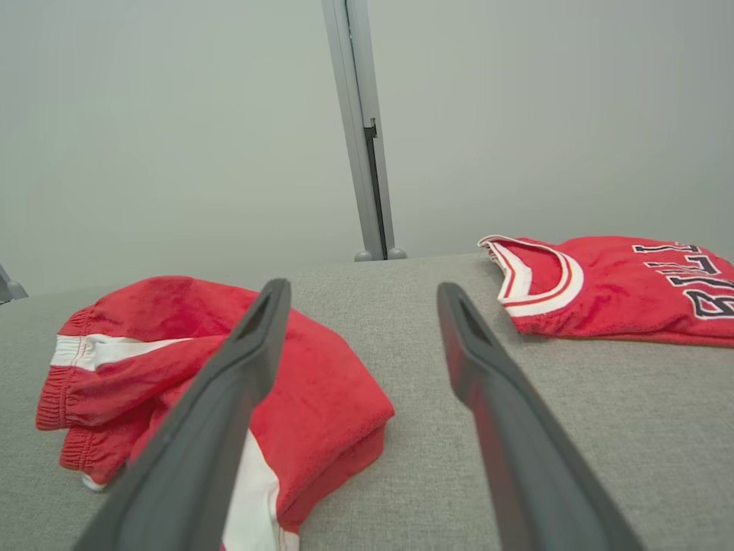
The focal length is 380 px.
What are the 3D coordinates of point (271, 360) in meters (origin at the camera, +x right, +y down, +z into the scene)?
(-0.022, 0.019, 0.085)

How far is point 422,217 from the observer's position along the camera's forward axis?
2.411 ft

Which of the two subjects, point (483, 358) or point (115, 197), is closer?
point (483, 358)

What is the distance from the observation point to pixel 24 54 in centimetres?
68.3

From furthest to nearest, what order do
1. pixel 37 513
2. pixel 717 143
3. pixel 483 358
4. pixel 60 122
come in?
1. pixel 60 122
2. pixel 717 143
3. pixel 37 513
4. pixel 483 358

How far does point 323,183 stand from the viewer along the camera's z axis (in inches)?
28.63

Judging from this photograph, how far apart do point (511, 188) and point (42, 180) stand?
100.8 cm

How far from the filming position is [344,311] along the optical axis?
383 millimetres

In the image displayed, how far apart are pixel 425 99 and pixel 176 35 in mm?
450

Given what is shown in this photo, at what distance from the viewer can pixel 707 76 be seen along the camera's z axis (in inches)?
21.66

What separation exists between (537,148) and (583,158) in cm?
8.1

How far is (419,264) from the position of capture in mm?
465

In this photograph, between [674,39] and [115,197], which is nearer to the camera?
[674,39]

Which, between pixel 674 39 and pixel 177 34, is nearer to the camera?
pixel 674 39

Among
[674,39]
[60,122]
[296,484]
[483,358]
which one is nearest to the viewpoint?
[483,358]

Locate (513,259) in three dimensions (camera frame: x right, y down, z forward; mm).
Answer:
(146, -16, 370)

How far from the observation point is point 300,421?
0.691 feet

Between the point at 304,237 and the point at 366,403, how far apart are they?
603mm

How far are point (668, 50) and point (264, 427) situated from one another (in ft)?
2.471

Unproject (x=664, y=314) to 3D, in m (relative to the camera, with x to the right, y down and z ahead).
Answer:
(0.230, 0.030, 0.282)

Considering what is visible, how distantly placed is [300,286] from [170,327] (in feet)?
0.669

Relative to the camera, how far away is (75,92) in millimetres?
706

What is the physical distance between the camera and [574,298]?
1.004ft
